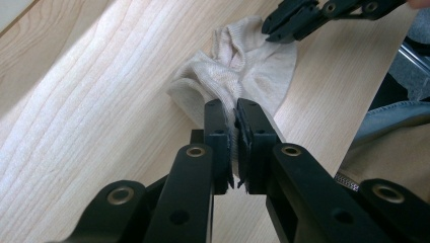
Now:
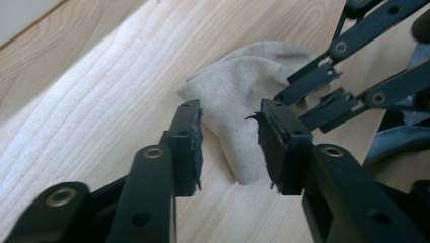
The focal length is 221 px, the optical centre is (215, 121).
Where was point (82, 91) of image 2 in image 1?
[68, 87]
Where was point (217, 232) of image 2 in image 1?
hidden
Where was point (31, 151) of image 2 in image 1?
[26, 147]
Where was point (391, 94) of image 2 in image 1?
moved
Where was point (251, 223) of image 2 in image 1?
[238, 205]
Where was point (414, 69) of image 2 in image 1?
moved
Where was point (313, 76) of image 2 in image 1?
moved
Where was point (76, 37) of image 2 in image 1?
[58, 33]
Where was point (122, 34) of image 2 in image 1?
[103, 27]
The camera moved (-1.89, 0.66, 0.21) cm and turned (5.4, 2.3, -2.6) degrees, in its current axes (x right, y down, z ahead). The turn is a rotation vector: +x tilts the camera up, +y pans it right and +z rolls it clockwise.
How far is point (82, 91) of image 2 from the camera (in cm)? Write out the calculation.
Match in image 1: (68, 87)
Lens distortion: small
Corrected for the turn = (68, 87) rotated by (-5.4, -2.3, 2.6) degrees = (58, 101)
Parallax in x = 58 − 82 = -24 px
Pixels from centre = 58 − 215 = -157 px
Depth = (focal length × move right − pixels from centre × move ahead) ÷ parallax = (221 × (-1.89) − (-157) × 0.21) ÷ (-24) = (-417.69 − (-32.97)) ÷ (-24) = -384.72 ÷ (-24) = 16.0 cm
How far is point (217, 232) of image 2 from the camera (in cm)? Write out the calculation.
Match in image 1: hidden, so can't triangulate
Depth ≈ 15.8 cm
